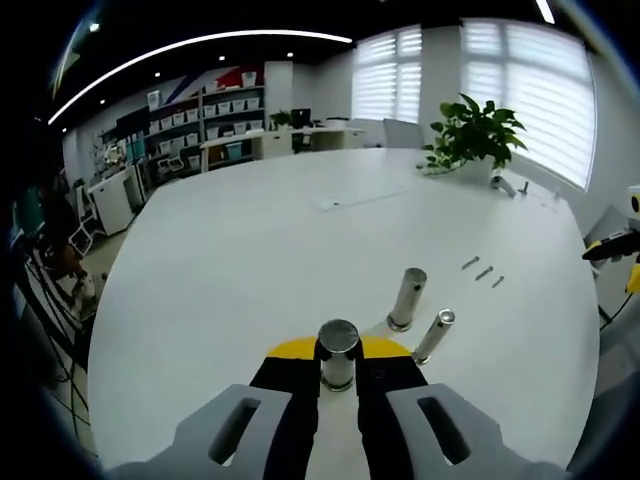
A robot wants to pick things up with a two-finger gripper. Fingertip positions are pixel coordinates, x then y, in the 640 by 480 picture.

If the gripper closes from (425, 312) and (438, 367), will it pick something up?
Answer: Yes

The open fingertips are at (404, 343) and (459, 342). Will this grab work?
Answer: Yes

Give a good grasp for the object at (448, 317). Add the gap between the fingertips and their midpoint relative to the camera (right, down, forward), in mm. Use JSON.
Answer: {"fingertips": [[415, 326], [449, 349]], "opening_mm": 36, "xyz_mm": [78, 74, 144]}

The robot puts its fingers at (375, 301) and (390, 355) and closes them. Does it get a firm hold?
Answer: No

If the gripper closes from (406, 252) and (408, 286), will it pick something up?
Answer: No

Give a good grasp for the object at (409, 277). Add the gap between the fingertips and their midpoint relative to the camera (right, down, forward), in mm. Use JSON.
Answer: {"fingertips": [[372, 297], [439, 302]], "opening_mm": 64, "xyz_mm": [65, 50, 178]}

